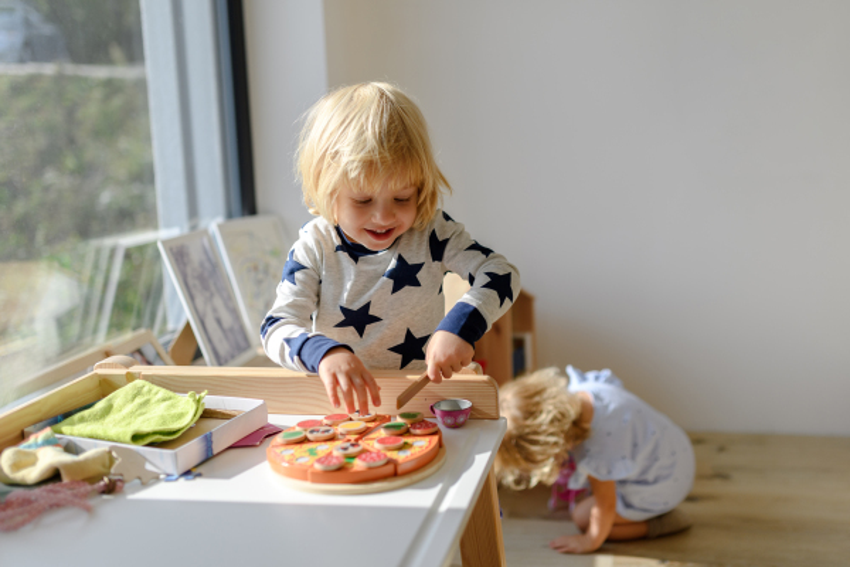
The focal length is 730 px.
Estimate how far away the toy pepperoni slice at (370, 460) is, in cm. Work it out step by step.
Opposite edges: (355, 461), (389, 458)
Physical size ≈ 3.4 cm
Size in pixels = √((389 - 355)² + (461 - 458)²) = 34 px
Depth = focal length × physical size / size in pixels = 730 × 3.4 / 34 = 73.0 cm
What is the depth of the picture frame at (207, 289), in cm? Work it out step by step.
Opposite edges: (182, 234), (235, 365)
Physical size ≈ 32.9 cm
Size in pixels = √((235 - 182)² + (365 - 234)²) = 141 px
Depth = focal length × physical size / size in pixels = 730 × 32.9 / 141 = 170.3 cm
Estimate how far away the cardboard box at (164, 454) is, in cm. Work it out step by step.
Opposite edges: (75, 450), (262, 401)
Physical size ≈ 21.9 cm
Size in pixels = √((262 - 75)² + (450 - 401)²) = 193 px
Depth = focal length × physical size / size in pixels = 730 × 21.9 / 193 = 82.8 cm
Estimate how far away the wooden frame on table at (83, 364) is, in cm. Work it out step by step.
Opposite edges: (16, 389), (171, 357)
Physical size ≈ 29.8 cm
Size in pixels = √((171 - 16)² + (389 - 357)²) = 158 px
Depth = focal length × physical size / size in pixels = 730 × 29.8 / 158 = 137.7 cm
